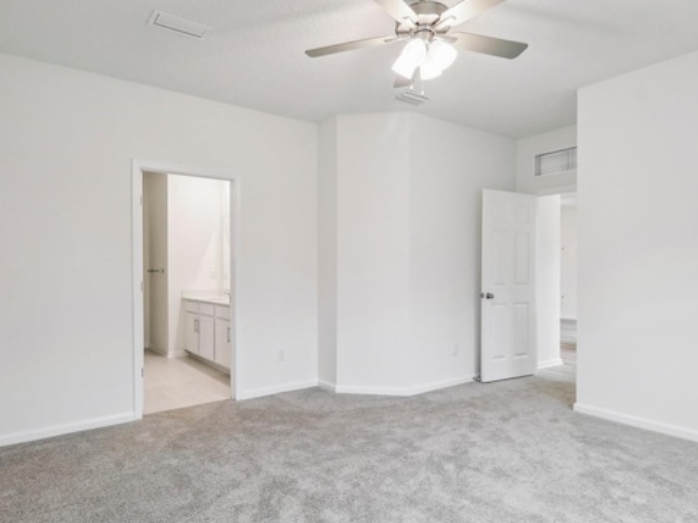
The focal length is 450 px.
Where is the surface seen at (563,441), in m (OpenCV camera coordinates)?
(1.44, 1.22, 3.09)

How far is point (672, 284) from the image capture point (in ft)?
10.8

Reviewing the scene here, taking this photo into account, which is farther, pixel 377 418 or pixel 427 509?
pixel 377 418

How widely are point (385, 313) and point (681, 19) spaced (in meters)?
2.87

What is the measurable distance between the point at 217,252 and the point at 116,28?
3.69 m

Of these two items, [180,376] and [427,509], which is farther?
[180,376]

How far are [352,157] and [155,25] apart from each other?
2067 mm

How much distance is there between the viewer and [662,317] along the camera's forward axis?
334cm

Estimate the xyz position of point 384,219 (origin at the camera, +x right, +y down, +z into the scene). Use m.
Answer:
(0.32, -0.39, 4.22)

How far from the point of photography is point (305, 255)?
4.40 m

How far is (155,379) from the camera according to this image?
14.8 ft

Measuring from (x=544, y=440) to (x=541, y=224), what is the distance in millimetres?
2970

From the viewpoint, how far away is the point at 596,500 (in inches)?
90.7

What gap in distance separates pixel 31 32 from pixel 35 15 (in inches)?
8.9

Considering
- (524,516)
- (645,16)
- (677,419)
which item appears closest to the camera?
(524,516)

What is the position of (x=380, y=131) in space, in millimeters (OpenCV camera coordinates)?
(280, -1213, 4229)

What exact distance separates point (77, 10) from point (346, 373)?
340 cm

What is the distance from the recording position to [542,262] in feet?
17.7

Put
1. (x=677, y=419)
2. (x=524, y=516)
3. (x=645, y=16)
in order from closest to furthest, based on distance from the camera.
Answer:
(x=524, y=516) → (x=645, y=16) → (x=677, y=419)

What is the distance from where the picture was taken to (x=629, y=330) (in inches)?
138

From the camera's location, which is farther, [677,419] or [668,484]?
[677,419]

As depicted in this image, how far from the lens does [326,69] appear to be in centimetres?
326

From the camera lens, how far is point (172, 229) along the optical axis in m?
5.66
